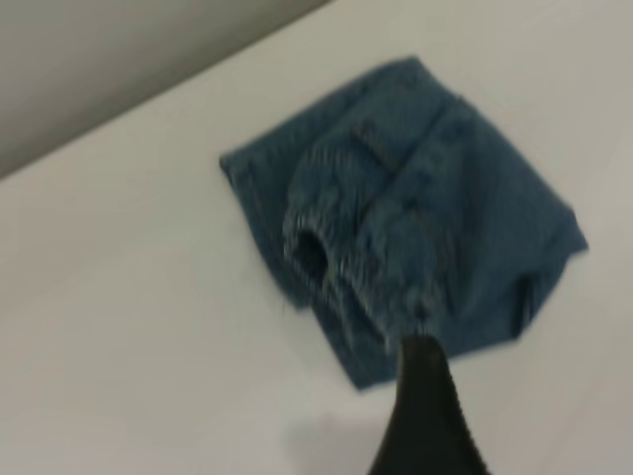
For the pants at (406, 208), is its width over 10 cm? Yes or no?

Yes

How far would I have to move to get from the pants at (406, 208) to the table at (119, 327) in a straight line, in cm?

30.1 cm

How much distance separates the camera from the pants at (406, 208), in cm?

59.0 cm

